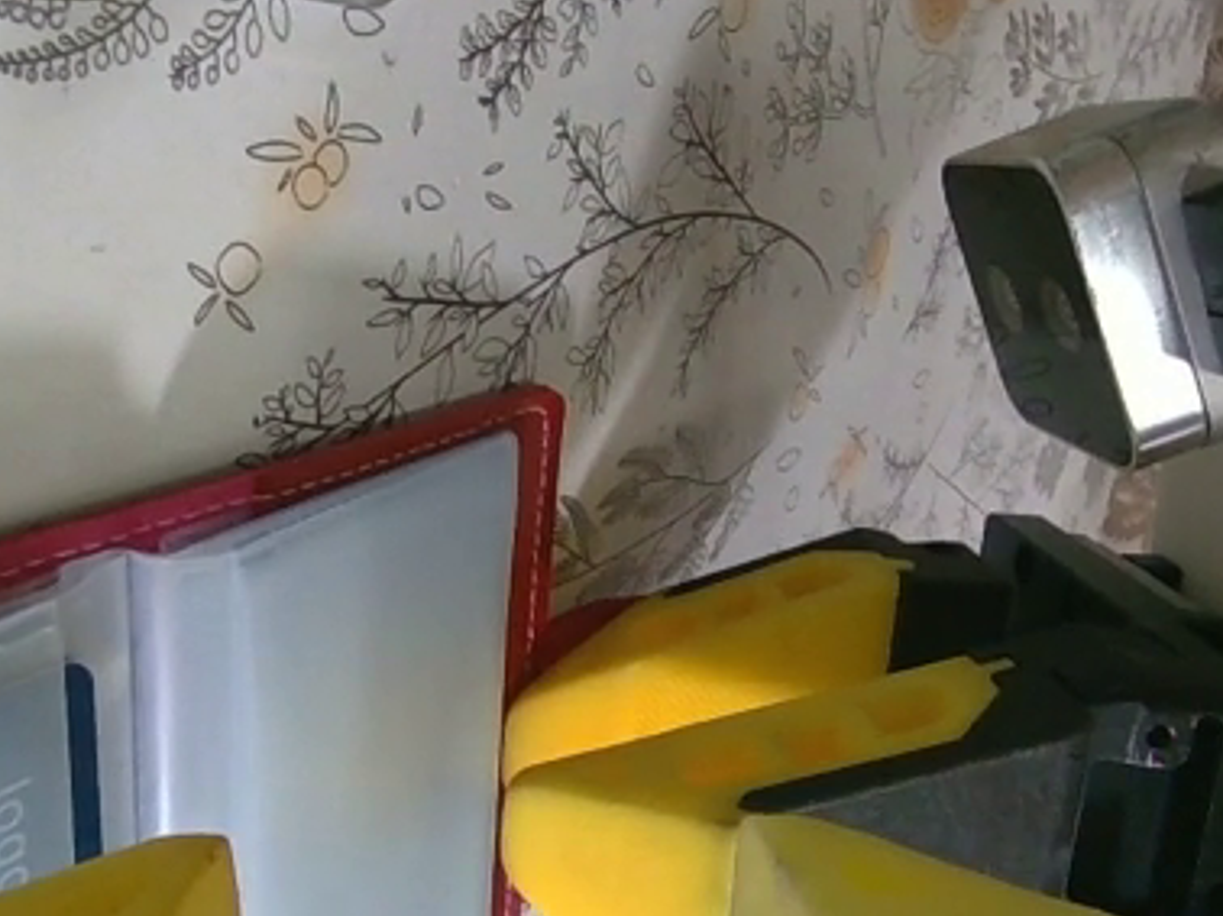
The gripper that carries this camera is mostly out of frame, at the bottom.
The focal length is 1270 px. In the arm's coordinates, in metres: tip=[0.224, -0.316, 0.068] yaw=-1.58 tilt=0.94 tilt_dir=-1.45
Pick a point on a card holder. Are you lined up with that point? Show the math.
Card holder: at (231, 496)
Spot straight below the gripper: (106, 701)
Error right in the picture: about 0.021 m
Error up in the picture: about 0.013 m
Picture right, in the arm's axes = (cos(yaw), sin(yaw)) = (cos(-1.58), sin(-1.58)) = (-0.009, -1.000)
Picture up, in the arm's axes = (-sin(yaw), cos(yaw)) = (1.000, -0.009)
Move = error right * picture right + error up * picture up = 0.021 * (-0.009, -1.000) + 0.013 * (1.000, -0.009) = (0.013, -0.021) m
Target = tip + move = (0.224, -0.316) + (0.013, -0.021) = (0.237, -0.337) m
Distance to move = sqrt(0.013^2 + (-0.021)^2) = 0.025 m
Lined up (within 0.02 m)? 0.025 >= 0.02, so no
